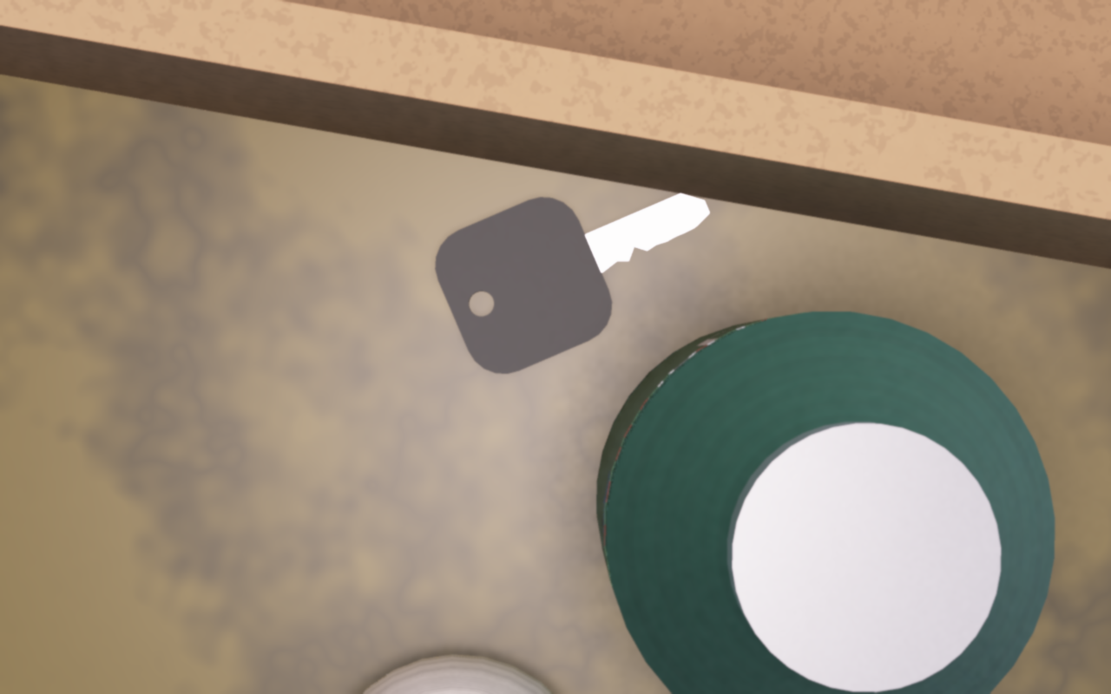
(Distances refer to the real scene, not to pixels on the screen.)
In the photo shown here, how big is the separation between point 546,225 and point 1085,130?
87mm

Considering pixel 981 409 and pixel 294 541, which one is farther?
pixel 294 541

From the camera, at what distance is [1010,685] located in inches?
22.84

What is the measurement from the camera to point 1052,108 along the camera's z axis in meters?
0.58

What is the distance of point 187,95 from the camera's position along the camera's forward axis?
1.797 feet

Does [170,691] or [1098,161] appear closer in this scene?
[1098,161]

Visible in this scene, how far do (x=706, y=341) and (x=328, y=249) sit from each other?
95 mm

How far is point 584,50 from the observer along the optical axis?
0.58 m

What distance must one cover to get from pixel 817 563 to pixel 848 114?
7.6 cm

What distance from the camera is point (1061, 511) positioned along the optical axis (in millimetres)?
580

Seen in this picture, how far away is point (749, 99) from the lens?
18.12 inches

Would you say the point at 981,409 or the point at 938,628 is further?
the point at 981,409

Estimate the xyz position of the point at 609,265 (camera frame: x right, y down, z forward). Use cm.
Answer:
(0.9, -1.3, 57.8)

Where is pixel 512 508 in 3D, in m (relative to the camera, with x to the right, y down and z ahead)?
(-0.007, 0.026, 0.580)

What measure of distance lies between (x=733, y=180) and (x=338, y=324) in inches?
3.50

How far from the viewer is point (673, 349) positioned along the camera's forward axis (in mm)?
580

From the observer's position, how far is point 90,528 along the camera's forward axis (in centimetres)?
58.0

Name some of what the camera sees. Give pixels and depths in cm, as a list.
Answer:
- key (544,275): 57.7 cm
